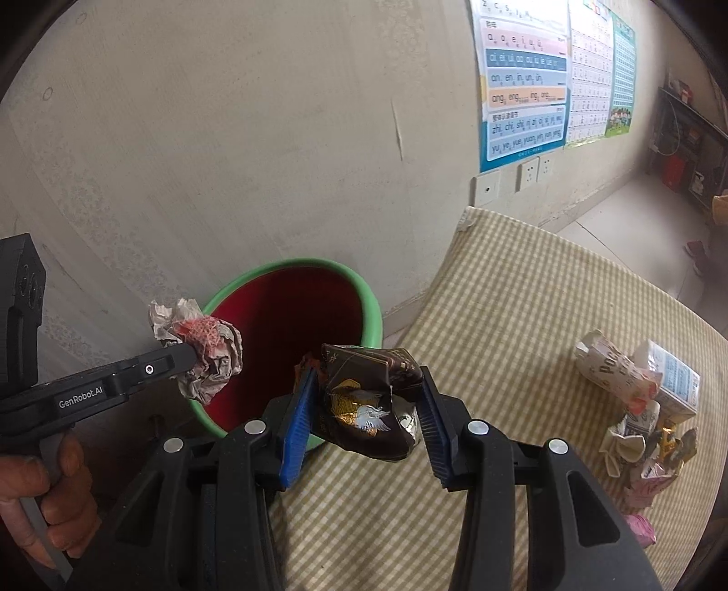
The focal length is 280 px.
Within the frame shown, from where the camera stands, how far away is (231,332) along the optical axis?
0.18 meters

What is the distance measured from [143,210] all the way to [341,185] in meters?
0.32

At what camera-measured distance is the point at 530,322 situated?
0.26 m

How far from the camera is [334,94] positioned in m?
0.31

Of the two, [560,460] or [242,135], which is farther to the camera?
[242,135]

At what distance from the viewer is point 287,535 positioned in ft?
0.60

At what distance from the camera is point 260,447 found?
0.226 feet

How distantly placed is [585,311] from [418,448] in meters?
0.24

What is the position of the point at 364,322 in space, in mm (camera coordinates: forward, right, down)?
(261, 0, 15)

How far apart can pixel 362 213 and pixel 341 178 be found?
0.286 feet

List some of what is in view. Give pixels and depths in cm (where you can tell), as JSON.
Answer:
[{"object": "checked table", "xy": [523, 318], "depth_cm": 26.7}, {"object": "wad", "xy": [200, 346], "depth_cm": 15.8}, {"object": "dark brown foil wrapper", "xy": [364, 405], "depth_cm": 9.8}, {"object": "small carton", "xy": [672, 383]}, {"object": "bin", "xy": [369, 296], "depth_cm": 28.1}]

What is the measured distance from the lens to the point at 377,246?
1.844 feet

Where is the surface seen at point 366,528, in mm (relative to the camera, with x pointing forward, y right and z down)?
(186, 2, 193)

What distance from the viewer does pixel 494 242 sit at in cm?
33.5

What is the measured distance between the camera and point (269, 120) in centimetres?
29.9

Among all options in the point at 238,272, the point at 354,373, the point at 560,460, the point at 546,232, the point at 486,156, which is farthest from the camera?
the point at 486,156

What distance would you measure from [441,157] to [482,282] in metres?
0.30

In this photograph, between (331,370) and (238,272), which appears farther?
(238,272)
